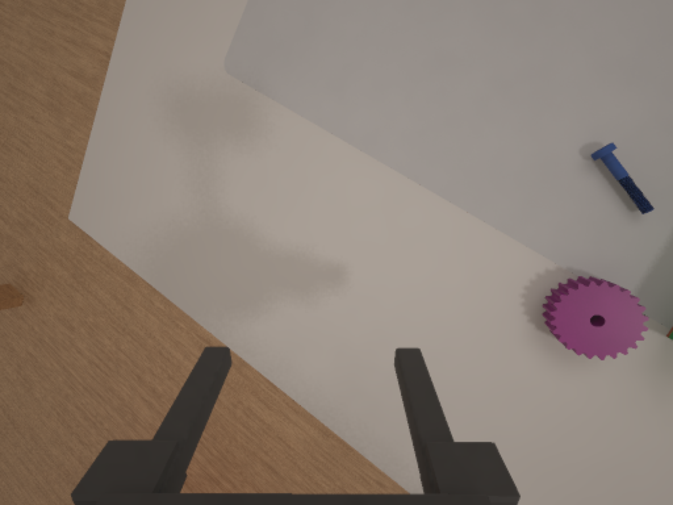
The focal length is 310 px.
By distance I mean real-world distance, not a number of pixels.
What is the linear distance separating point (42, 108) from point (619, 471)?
94.94 inches

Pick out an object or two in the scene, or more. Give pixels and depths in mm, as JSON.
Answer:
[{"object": "gear", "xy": [602, 328], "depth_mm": 178}, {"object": "bolt", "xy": [622, 176], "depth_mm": 177}]

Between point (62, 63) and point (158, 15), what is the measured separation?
187.4 centimetres

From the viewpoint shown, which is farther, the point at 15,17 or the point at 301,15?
the point at 15,17

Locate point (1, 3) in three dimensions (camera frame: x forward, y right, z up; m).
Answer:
(1.675, -1.801, 1.341)

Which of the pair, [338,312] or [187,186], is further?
[187,186]

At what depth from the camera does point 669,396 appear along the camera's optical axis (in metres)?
0.185

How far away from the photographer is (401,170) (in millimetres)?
228

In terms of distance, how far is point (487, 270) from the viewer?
0.214 metres

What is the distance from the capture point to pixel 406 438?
0.802ft

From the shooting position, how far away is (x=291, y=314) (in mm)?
272

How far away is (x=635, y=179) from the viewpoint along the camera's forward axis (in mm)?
182

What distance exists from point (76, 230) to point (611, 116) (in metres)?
2.088

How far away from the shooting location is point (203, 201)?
295mm

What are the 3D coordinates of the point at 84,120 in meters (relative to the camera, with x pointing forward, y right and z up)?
(1.526, -1.235, 0.648)

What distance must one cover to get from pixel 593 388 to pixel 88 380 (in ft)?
7.265

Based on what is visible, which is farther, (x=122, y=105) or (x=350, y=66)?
(x=122, y=105)

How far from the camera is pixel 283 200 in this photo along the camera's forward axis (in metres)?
0.265
